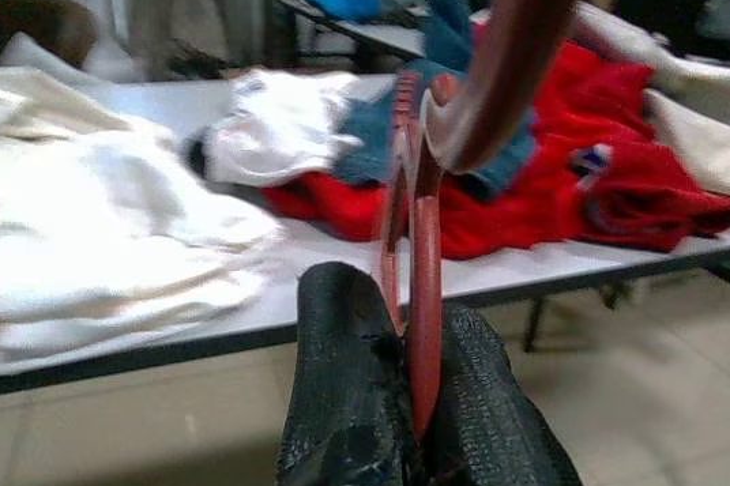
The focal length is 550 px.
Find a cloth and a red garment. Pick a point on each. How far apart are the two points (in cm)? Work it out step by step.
Cloth: at (279, 136), depth ≈ 43.1 cm
Red garment: at (587, 100), depth ≈ 54.9 cm
Offset in the image plane ≈ 29.8 cm
Depth offset = 54.9 - 43.1 = 11.8 cm
Distance = √(offset in the image plane² + depth offset²) = √(29.8² + 11.8²) = 32.1 cm
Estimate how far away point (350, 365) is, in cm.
6.6
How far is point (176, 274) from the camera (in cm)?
34.2
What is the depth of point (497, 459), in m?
0.057
